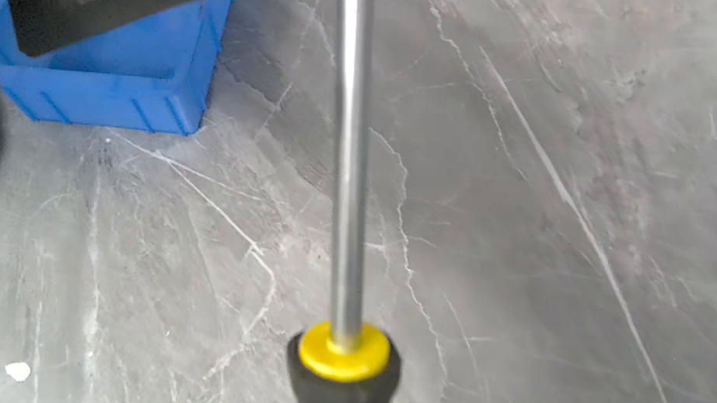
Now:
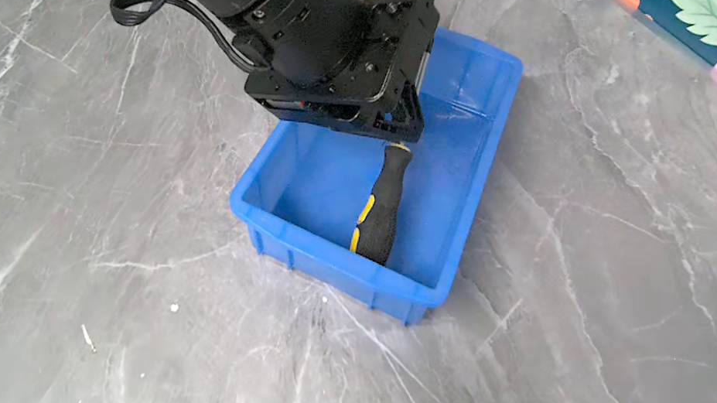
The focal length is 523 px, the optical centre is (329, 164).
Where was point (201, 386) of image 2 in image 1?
[1, 247]
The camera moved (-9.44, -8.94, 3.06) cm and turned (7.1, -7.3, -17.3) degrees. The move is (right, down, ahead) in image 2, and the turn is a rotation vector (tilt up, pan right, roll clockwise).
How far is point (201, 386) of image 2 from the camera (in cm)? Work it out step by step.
In image 1: (1, 247)
Lens distortion: small, but non-square pixels can throw off triangulation
Depth by eye ≈ 30.1 cm
